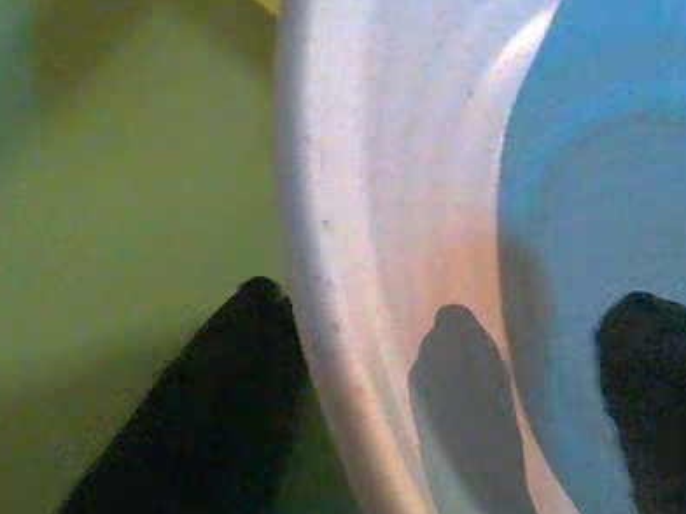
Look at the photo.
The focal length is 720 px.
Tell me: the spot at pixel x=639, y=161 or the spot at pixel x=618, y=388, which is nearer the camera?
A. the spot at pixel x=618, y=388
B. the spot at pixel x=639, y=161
A. the spot at pixel x=618, y=388
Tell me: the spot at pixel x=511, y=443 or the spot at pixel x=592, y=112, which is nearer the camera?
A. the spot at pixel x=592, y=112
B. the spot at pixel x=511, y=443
B. the spot at pixel x=511, y=443
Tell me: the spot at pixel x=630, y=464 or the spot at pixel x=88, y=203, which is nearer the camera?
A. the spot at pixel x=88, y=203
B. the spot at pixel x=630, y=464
B. the spot at pixel x=630, y=464
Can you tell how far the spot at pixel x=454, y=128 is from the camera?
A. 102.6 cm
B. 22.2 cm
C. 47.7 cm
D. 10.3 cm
D. 10.3 cm
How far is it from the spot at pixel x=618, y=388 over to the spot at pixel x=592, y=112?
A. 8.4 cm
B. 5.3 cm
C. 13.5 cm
B. 5.3 cm
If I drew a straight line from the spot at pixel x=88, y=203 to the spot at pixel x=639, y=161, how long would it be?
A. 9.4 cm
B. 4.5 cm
A. 9.4 cm
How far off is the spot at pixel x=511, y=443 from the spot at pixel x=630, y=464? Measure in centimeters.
1.8 cm
